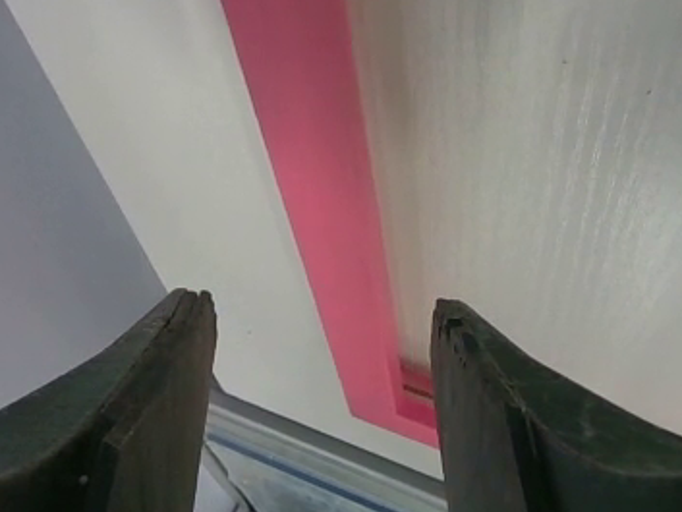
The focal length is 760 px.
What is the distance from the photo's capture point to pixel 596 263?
0.178 m

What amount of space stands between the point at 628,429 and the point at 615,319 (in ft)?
0.392

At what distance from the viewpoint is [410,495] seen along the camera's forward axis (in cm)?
41.7

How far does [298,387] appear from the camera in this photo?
352 mm

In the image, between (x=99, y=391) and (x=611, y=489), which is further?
(x=99, y=391)

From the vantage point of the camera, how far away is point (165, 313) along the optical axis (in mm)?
126

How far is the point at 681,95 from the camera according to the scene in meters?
0.129

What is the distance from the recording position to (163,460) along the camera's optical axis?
0.103m

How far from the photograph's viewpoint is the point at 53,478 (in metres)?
0.063

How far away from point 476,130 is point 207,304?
0.066 metres

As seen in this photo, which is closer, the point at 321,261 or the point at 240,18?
the point at 240,18

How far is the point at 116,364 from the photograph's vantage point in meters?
0.103

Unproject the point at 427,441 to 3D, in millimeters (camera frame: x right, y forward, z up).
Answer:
(35, 307, -74)

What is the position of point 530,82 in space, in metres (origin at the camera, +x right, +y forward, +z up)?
(0.036, 0.141, 0.033)

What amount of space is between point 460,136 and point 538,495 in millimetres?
100

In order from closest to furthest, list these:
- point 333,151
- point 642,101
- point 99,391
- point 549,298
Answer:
1. point 99,391
2. point 642,101
3. point 333,151
4. point 549,298

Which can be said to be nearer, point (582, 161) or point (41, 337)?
point (582, 161)

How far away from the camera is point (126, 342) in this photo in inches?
4.40

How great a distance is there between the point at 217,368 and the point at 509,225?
0.772 feet

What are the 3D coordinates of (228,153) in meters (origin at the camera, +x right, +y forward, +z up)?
(-0.031, 0.207, 0.028)

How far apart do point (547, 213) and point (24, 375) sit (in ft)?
0.905

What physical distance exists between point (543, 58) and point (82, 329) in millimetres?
309

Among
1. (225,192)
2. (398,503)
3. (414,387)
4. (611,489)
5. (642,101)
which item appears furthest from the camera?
(398,503)
